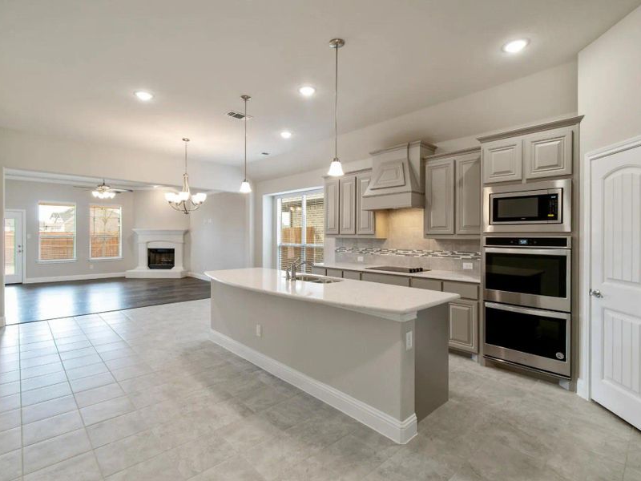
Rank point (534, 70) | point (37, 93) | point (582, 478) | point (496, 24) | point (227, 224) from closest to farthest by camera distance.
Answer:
point (582, 478), point (496, 24), point (534, 70), point (37, 93), point (227, 224)

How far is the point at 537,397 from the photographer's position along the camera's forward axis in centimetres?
279

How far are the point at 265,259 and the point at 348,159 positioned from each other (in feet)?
10.4

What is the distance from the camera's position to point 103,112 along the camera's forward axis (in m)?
4.10

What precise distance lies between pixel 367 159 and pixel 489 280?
264cm

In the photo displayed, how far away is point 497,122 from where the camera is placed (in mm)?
3620

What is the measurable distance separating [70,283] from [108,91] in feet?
24.2

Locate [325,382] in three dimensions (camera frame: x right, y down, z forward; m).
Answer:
(0.04, 1.15, 2.70)

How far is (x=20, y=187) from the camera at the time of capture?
28.0 ft

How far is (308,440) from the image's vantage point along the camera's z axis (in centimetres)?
217

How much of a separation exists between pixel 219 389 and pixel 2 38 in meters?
3.30

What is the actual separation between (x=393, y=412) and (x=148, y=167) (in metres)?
5.74

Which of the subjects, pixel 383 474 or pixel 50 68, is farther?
pixel 50 68

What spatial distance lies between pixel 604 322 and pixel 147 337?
477 centimetres

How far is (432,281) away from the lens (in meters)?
3.72

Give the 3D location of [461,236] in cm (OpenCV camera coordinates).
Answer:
(158, -5, 379)

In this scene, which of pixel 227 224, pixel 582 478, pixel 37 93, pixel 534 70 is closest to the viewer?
pixel 582 478

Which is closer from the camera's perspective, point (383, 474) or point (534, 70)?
point (383, 474)

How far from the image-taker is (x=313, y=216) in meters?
6.55

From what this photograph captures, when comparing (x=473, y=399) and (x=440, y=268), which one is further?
(x=440, y=268)

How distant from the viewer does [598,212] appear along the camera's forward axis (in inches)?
104

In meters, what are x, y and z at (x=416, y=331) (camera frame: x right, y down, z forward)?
(0.67, 0.64, 2.36)

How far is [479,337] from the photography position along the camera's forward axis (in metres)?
3.45
